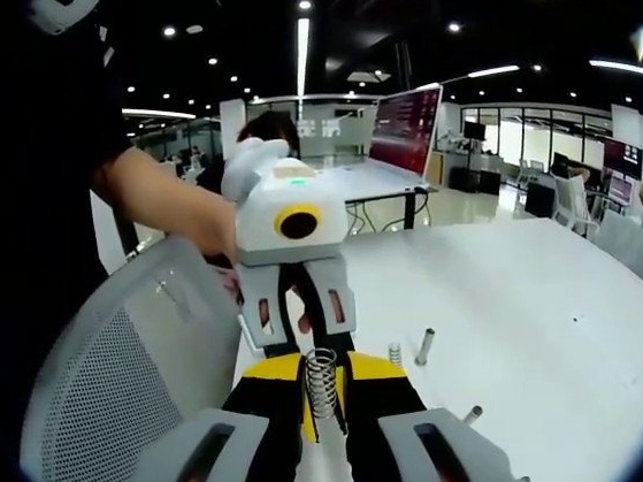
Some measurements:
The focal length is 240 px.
- the spot at (475, 74) depth from viewpoint: 3213 millimeters.
- extra depth of the spot at (173, 243) over the spot at (387, 414): 231 millimeters.
- depth excess of the spot at (496, 114) over the spot at (377, 308): 3828 millimeters.
